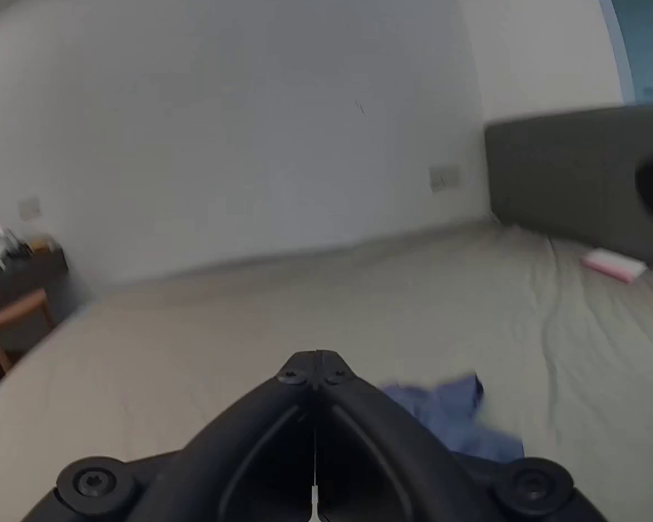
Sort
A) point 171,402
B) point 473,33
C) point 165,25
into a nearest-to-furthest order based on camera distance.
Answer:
point 171,402 → point 165,25 → point 473,33

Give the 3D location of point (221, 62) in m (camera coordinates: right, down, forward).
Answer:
(-0.473, -0.877, 1.166)

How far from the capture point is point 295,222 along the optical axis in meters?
1.43

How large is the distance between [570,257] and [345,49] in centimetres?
128.5

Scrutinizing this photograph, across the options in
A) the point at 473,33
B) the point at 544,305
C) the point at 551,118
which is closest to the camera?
the point at 544,305

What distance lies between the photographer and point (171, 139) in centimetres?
123.2

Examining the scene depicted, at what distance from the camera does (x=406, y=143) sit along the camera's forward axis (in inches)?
54.94

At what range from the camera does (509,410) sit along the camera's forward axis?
44.2cm

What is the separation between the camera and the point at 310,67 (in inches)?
48.54

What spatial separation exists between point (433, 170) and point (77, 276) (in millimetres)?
1932

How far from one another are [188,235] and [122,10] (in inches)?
47.80

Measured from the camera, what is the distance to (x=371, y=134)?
1.36m

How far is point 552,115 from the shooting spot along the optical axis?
3.016 ft

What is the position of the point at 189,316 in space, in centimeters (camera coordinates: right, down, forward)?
(-44.8, 19.2, 98.0)

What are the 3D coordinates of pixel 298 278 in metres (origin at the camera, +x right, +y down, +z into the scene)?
(-0.102, 0.067, 1.177)

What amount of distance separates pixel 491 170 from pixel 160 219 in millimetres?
1638

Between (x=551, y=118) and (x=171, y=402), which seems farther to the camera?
(x=551, y=118)

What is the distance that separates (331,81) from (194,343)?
47.21 inches

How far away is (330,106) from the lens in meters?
1.30

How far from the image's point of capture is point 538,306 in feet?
2.30

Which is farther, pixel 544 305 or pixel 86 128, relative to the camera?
pixel 86 128

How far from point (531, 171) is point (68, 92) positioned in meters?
2.23

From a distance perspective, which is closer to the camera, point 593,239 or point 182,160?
point 593,239
